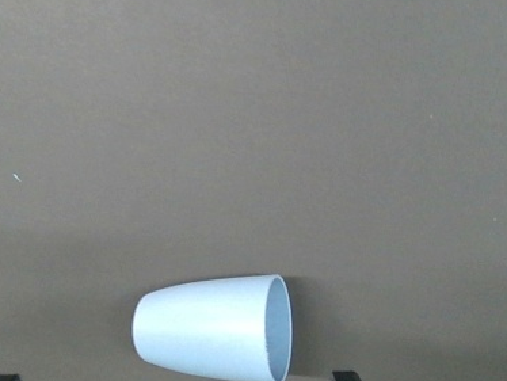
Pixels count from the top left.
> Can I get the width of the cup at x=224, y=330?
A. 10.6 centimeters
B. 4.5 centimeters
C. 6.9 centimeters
C
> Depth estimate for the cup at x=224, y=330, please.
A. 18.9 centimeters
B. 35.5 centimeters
B
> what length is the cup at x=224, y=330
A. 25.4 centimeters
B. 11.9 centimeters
B
